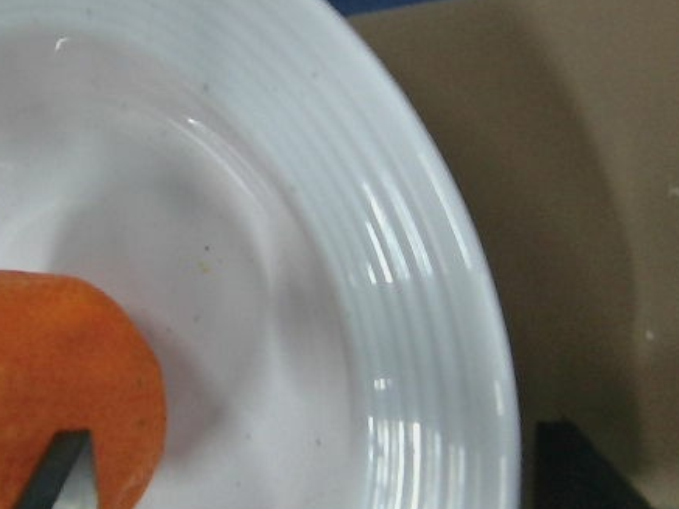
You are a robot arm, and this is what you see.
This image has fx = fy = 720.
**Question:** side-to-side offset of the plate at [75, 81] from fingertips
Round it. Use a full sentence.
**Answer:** To line the gripper up with the plate at [75, 81], it needs to move 5 cm to the left.

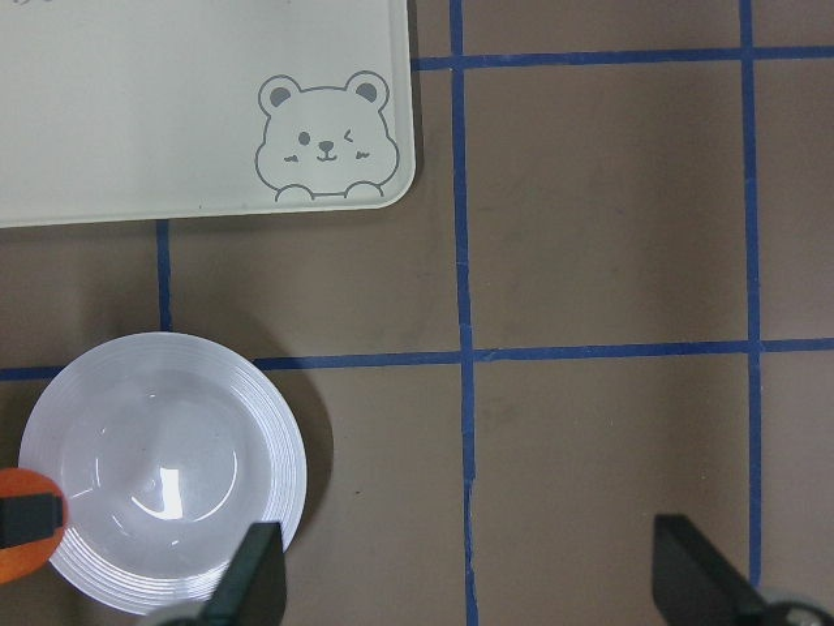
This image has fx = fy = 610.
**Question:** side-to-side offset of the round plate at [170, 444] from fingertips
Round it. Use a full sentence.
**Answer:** To line the gripper up with the round plate at [170, 444], it needs to move 22 cm to the left.

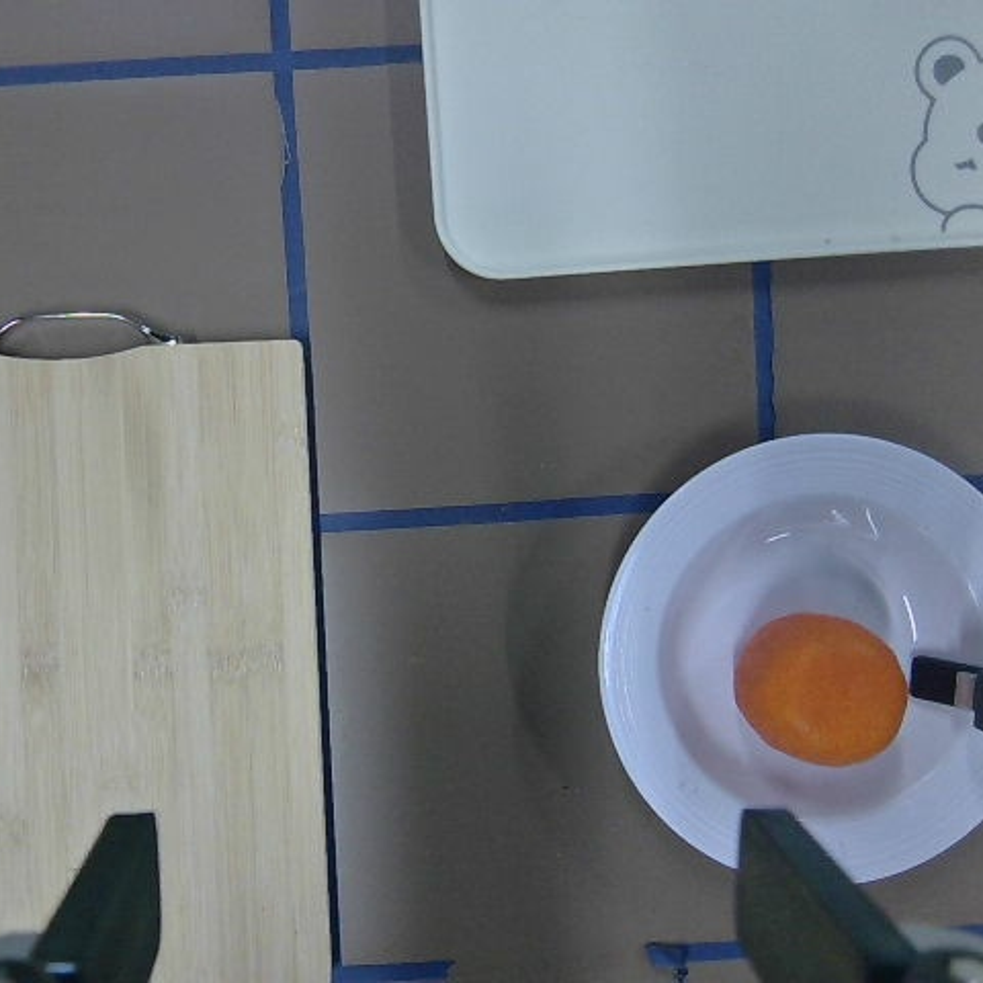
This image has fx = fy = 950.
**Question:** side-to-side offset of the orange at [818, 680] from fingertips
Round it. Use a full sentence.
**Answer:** To line the gripper up with the orange at [818, 680], it needs to move 19 cm to the right.

